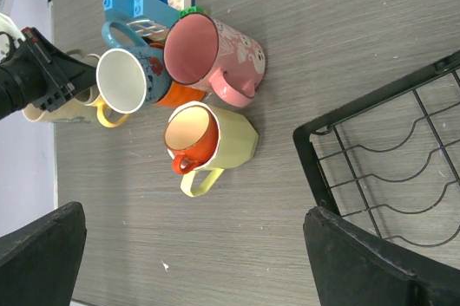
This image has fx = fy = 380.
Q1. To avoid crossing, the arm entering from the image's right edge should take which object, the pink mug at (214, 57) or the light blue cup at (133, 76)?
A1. the pink mug

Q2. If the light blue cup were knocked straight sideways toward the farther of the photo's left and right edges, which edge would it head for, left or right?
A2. right

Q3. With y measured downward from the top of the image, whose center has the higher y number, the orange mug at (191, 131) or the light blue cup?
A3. the orange mug

